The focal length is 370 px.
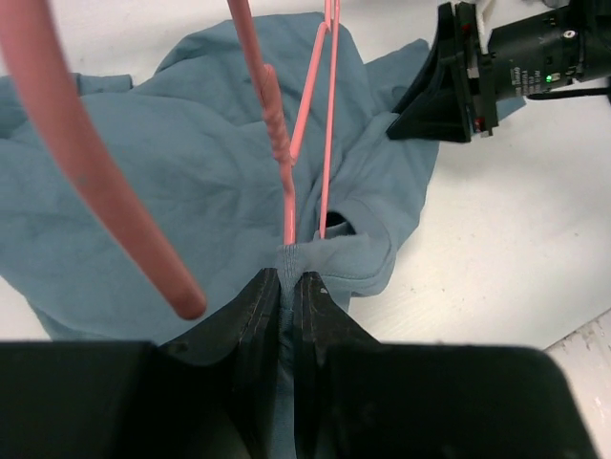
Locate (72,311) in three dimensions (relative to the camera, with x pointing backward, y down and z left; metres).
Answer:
(-0.288, 0.059, 0.179)

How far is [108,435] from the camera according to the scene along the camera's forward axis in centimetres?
3.0

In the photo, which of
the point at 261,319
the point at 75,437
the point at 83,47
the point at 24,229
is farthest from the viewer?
the point at 83,47

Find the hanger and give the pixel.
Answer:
(277, 129)

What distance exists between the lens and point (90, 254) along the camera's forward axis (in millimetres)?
296

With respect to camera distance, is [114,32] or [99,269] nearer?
[99,269]

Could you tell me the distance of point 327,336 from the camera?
81mm

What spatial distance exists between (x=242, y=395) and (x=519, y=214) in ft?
1.458

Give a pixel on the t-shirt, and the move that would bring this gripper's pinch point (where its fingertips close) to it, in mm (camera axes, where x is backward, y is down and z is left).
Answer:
(172, 182), offset (-164, -62, 104)

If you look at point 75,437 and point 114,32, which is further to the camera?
point 114,32

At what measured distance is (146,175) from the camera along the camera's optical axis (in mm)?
306

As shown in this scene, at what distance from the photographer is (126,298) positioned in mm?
303

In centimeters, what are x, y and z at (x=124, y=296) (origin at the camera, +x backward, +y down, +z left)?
(-30.2, 5.0, 14.4)

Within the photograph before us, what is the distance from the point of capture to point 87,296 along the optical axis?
29.2 cm

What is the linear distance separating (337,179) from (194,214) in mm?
134

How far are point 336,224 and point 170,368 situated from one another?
0.913 ft

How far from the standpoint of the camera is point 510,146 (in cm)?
43.8

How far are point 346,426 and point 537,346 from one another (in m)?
0.453

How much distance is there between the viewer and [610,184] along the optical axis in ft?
1.510
